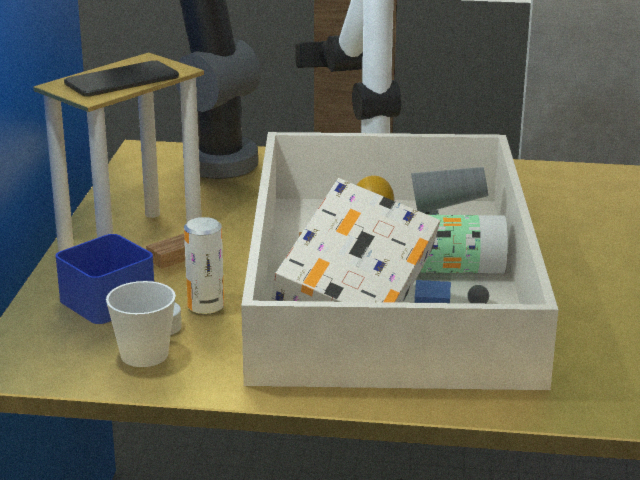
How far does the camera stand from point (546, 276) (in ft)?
5.55

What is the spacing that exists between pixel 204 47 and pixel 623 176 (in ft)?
2.56

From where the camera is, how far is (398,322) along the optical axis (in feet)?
5.33

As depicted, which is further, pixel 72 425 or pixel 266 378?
pixel 72 425

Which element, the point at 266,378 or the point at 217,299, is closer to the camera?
the point at 266,378

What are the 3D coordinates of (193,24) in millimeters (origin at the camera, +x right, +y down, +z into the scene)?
(-218, -371, 2198)

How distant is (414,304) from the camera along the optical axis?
1621 millimetres

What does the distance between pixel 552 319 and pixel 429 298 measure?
0.710 feet

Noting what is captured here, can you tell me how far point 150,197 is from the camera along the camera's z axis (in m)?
2.12

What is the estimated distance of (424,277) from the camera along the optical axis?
6.356ft

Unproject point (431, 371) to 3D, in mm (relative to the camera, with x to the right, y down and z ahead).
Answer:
(144, 170, 1655)

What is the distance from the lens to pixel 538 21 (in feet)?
9.40

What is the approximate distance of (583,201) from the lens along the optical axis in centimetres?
219.7

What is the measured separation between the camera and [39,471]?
7.484 ft

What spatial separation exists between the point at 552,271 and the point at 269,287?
43.7cm

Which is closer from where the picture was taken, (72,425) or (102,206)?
(102,206)

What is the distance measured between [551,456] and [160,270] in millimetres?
1263
